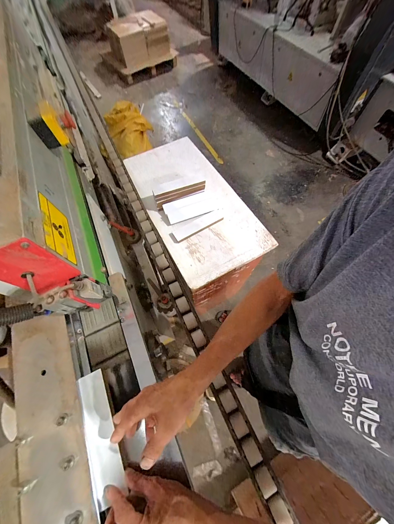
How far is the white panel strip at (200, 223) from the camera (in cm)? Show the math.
Edge pixels: (171, 235), (222, 209)
Actual size: about 20.9 cm
Size in the image = sqrt((222 - 171)^2 + (235 - 209)^2) = 57 px
Focal length: about 190 px
Depth = focal length * actual size / size in the image = 190 * 20.9 / 57 = 69.7 cm
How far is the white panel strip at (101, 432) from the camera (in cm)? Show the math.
Edge pixels: (86, 374), (106, 509)
Actual size: about 23.7 cm
Size in the image = sqrt((106 - 86)^2 + (509 - 374)^2) = 136 px
Depth = focal length * actual size / size in the image = 190 * 23.7 / 136 = 33.1 cm
